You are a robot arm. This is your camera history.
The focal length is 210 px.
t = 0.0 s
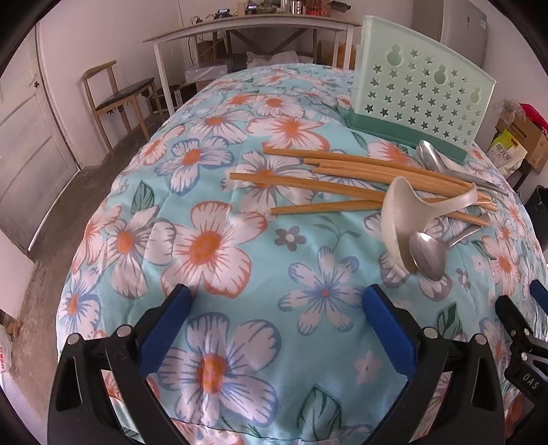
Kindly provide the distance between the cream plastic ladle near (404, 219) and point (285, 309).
About 0.089 metres apart.
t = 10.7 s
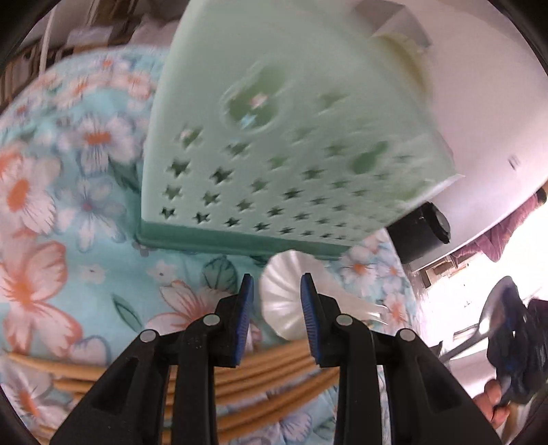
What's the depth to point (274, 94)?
Estimated at 0.053 metres.
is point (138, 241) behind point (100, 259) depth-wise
Yes
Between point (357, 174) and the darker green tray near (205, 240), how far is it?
The distance is about 0.088 metres.
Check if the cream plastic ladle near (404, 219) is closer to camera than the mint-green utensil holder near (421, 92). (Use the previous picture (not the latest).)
Yes
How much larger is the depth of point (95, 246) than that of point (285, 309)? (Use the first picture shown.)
Point (95, 246) is 0.021 metres farther back.
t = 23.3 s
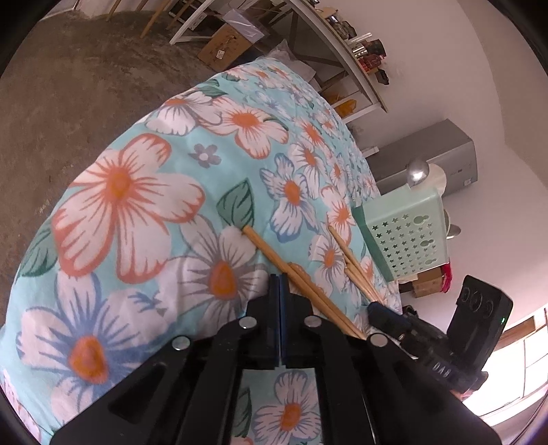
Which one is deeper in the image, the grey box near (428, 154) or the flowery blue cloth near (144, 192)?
It would be the grey box.
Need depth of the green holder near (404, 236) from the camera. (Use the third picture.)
Maybe 0.284 metres.
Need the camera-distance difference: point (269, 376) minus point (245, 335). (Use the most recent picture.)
Depth difference is 0.021 metres.
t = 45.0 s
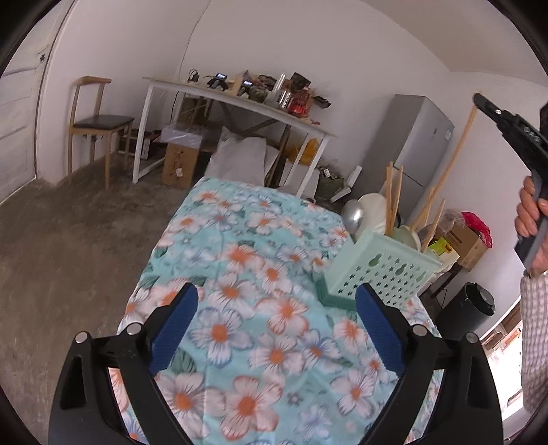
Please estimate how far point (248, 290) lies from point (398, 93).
The distance is about 2.872 metres.
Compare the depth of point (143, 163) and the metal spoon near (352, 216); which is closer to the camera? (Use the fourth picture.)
Going with the metal spoon near (352, 216).
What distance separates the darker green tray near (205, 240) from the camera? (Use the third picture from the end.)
0.115 metres.
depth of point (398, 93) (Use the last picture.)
About 1.860 metres.
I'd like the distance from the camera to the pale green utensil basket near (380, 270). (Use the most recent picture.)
It's about 0.284 metres away.
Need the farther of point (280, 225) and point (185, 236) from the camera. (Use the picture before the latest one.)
Farther: point (280, 225)
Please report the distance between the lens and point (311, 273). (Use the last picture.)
Point (311, 273) sits about 0.353 metres away.
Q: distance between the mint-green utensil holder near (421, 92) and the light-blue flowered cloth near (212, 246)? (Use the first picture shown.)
Estimated: 0.256 metres.
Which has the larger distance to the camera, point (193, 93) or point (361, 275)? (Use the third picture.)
That's point (361, 275).
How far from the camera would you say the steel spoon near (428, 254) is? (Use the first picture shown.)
Looks like 0.105 metres.
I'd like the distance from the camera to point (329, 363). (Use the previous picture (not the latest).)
It's roughly 0.057 metres from the lens.
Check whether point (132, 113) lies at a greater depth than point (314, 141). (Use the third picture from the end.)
Yes
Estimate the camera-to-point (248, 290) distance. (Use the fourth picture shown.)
The camera is 0.255 metres from point (248, 290).
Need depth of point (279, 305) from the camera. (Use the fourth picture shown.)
0.256 metres, roughly.
